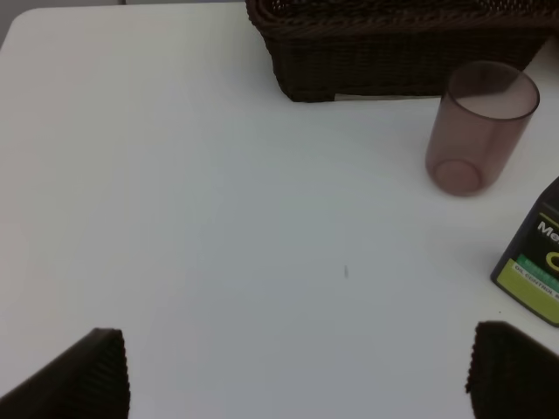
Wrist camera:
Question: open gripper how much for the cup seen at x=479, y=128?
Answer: 6.7 cm, roughly.

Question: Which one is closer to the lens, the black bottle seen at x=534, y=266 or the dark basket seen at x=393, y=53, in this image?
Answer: The closer one is the black bottle.

